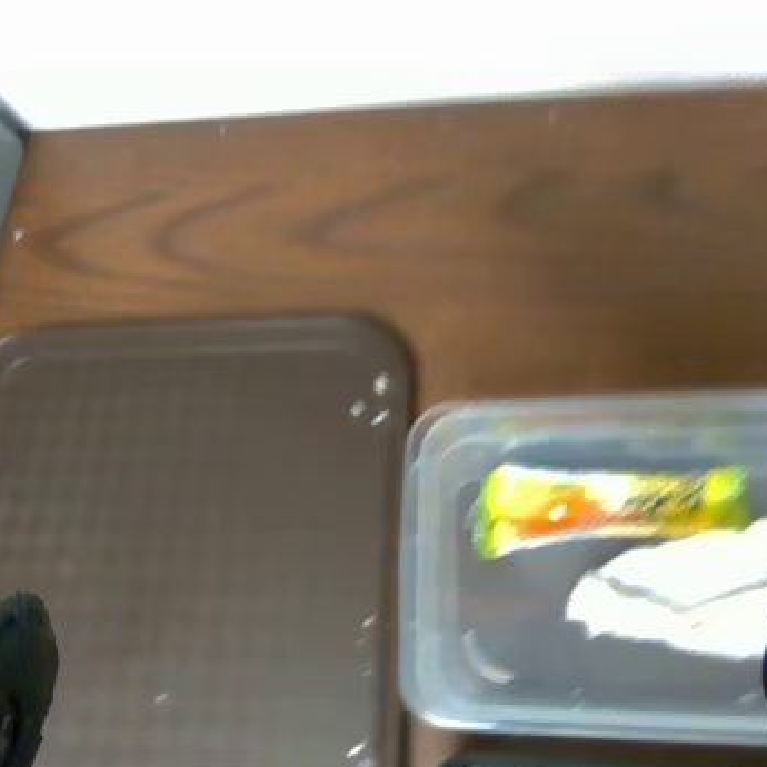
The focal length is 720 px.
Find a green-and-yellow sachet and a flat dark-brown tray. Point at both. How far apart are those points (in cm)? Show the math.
Green-and-yellow sachet: at (612, 510), depth: about 36.3 cm
Flat dark-brown tray: at (161, 554), depth: about 41.6 cm
Difference across the image: about 24.7 cm
Depth difference = 41.6 - 36.3 = 5.3 cm
Distance = sqrt(difference across the image^2 + depth difference^2) = sqrt(24.7^2 + 5.3^2) = 25.3 cm
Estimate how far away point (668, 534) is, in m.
0.363
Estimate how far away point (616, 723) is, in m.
0.348
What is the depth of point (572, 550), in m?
0.379
